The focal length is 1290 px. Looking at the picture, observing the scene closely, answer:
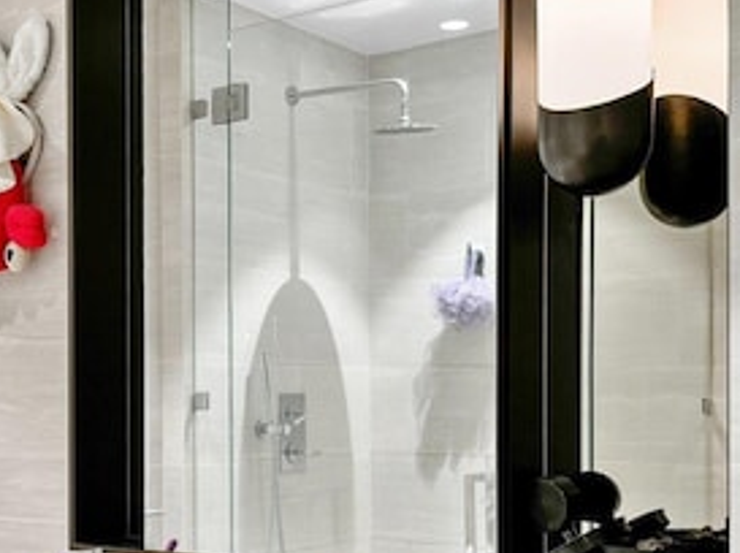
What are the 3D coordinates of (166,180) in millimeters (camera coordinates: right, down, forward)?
(-288, -136, 1815)

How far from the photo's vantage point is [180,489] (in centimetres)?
175

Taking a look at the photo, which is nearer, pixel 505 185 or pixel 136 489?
pixel 505 185

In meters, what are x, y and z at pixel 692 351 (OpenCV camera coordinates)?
(0.33, 0.08, 1.37)

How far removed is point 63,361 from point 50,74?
43cm

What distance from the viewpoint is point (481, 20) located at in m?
1.54

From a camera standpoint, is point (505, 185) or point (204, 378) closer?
point (505, 185)

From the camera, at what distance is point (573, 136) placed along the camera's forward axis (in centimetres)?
130

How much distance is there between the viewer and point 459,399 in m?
1.52

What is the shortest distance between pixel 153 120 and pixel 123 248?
19cm

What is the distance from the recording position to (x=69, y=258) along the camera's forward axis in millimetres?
1823

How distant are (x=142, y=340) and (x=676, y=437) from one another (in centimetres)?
79

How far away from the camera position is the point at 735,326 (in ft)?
4.40

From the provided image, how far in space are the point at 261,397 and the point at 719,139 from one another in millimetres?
666

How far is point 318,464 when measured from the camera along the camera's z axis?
64.3 inches

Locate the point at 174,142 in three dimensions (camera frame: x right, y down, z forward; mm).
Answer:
(-276, -189, 1810)

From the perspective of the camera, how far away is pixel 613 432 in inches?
55.8

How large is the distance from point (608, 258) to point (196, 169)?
0.62 metres

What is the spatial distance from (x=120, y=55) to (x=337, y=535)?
2.53 feet

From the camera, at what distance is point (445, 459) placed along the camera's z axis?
1.52 m

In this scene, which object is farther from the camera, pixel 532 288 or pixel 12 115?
pixel 12 115
